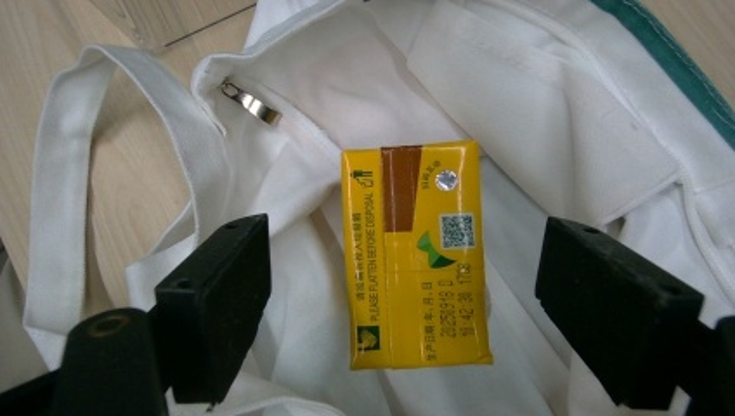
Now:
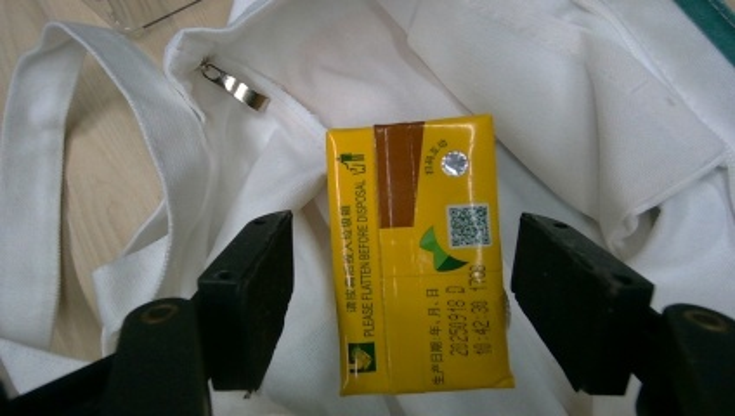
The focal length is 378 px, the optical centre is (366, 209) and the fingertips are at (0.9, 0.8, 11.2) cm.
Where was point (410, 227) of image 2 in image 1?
[409, 231]
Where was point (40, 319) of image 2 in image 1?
[69, 312]
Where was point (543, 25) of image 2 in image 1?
[527, 55]
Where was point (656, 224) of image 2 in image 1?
[621, 232]
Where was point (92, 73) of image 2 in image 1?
[117, 87]
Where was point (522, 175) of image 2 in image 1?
[509, 187]
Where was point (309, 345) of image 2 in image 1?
[315, 337]
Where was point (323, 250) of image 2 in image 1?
[328, 251]
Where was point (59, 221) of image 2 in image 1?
[85, 222]
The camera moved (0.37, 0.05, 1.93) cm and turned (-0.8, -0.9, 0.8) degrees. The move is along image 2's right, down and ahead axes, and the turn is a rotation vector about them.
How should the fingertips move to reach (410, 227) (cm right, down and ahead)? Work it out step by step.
In image 1: (409, 231)
Lens distortion: small
Without the rotation = (409, 231) rotated by (0.8, 0.9, -0.8) degrees = (415, 225)
Disparity in x = 415 − 410 = 5 px, too small to triangulate
Depth ≈ 8.6 cm
Right of the camera = (x − centre x) × depth / focal length = (410 − 366) × 8.6 / 378 = 1.0 cm
Down from the camera = (y − centre y) × depth / focal length = (227 − 209) × 8.6 / 378 = 0.4 cm
Offset = (right, down, depth) − fingertips = (1.0, 0.4, 8.6) − (0.9, 0.8, 11.2) = (0.1, -0.4, -2.6) cm
Would the fingertips close on that exact spot? maybe
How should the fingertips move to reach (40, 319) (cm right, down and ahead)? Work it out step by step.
In image 1: (69, 312)
Lens distortion: small
Without the rotation = (69, 312) rotated by (0.8, 0.9, -0.8) degrees = (81, 309)
Disparity in x = 81 − 40 = 41 px
Pixels from centre = 81 − 366 = -285 px
Depth = (focal length × move right − pixels from centre × move ahead) / disparity = (378 × 0.37 − (-285) × 1.93) / 41 = (139.86 − (-550.05)) / 41 = 689.91 / 41 = 16.8 cm
Right of the camera ≈ -14.6 cm
Down from the camera ≈ 5.0 cm
Offset = (right, down, depth) − fingertips = (-14.6, 5.0, 16.8) − (0.9, 0.8, 11.2) = (-15.5, 4.2, 5.6) cm
Would the fingertips close on that exact spot? no
